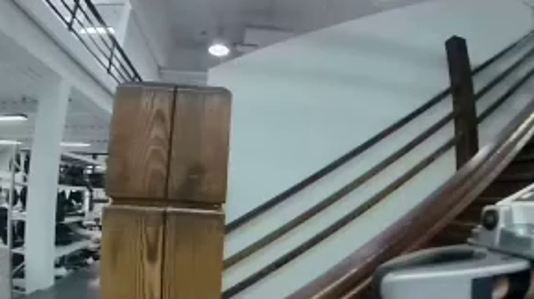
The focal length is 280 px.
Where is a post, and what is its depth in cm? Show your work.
Location: (170, 133)
Edge pixels: (110, 206), (224, 212)
Apparent size = sqrt((224 - 110)^2 + (212 - 206)^2) = 114 px
True size ≈ 13.9 cm
Distance from the camera = focal length * true size / apparent size = 280 * 13.9 / 114 = 34.1 cm
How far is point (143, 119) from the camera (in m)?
0.329
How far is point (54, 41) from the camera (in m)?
2.408
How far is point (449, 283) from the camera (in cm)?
15.2
